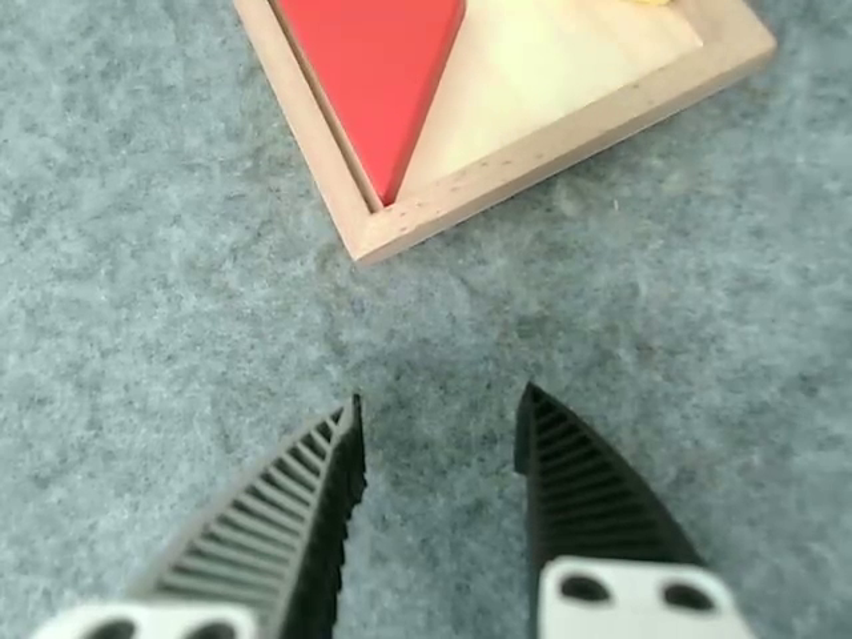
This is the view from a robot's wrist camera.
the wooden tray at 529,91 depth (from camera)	145 mm
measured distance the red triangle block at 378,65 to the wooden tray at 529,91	36 mm
